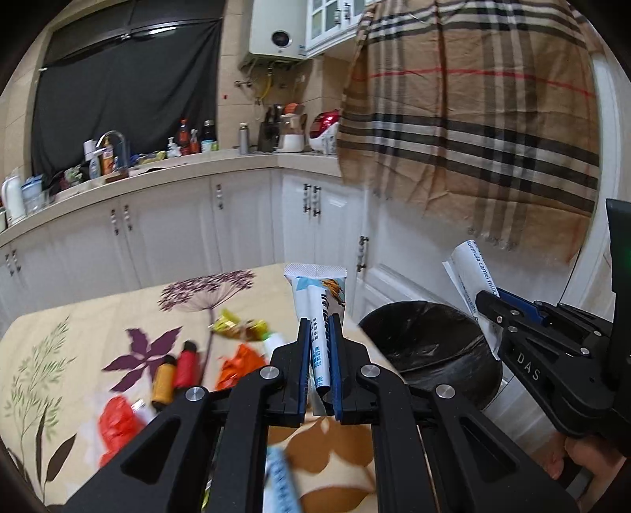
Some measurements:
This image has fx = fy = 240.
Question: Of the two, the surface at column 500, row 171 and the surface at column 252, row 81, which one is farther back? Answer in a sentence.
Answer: The more distant is the surface at column 252, row 81.

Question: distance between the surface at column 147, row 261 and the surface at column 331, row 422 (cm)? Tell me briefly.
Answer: About 109.2 centimeters.

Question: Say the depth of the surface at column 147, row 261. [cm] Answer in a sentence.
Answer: It's about 90.8 centimeters away.

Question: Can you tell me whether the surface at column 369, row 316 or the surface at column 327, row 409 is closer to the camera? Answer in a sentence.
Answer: The surface at column 327, row 409 sits closer.

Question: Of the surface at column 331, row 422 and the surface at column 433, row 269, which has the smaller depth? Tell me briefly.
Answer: The surface at column 331, row 422, it seems.

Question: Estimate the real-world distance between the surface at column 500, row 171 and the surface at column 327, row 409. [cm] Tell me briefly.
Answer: roughly 42.3 centimeters

